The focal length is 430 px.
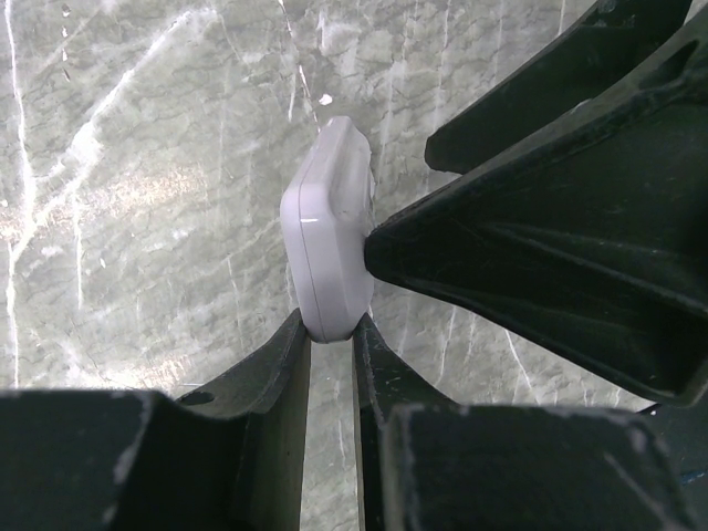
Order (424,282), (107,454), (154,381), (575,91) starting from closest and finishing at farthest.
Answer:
(107,454), (424,282), (575,91), (154,381)

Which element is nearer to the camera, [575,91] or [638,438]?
[638,438]

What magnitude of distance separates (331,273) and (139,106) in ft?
0.531

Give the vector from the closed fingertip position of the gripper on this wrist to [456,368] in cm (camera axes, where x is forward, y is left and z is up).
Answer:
(11.8, -7.0, -4.5)

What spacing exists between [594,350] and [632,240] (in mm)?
26

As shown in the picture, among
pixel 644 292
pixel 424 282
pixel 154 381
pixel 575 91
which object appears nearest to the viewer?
pixel 644 292

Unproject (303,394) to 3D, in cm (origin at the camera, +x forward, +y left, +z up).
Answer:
(7.8, 0.9, -2.3)

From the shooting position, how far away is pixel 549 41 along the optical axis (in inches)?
10.32

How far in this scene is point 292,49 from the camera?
22.7cm

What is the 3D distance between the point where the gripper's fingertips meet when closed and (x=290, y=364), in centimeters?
5.2

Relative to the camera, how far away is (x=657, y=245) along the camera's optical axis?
3.34 inches

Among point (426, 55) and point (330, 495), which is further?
point (426, 55)

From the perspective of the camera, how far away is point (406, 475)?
0.031 m

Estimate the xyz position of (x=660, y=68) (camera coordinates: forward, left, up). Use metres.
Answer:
(0.068, -0.049, 0.032)

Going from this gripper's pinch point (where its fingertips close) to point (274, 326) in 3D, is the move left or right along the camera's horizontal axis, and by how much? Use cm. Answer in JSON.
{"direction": "left", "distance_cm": 3.7}

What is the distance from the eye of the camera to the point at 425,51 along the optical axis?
244 mm

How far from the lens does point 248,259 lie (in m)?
0.232

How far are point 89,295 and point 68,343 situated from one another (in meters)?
0.026

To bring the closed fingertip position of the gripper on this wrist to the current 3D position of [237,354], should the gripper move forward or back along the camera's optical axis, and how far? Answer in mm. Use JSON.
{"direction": "forward", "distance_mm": 86}

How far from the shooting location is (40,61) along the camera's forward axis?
0.660 ft

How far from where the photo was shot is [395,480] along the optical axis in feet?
0.100

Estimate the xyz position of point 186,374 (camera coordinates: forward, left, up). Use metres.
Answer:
(0.230, 0.089, -0.057)

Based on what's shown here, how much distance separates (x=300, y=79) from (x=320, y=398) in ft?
0.645

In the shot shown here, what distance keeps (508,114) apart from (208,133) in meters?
0.146

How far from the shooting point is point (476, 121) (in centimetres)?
16.9

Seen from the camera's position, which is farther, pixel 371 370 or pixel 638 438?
pixel 371 370
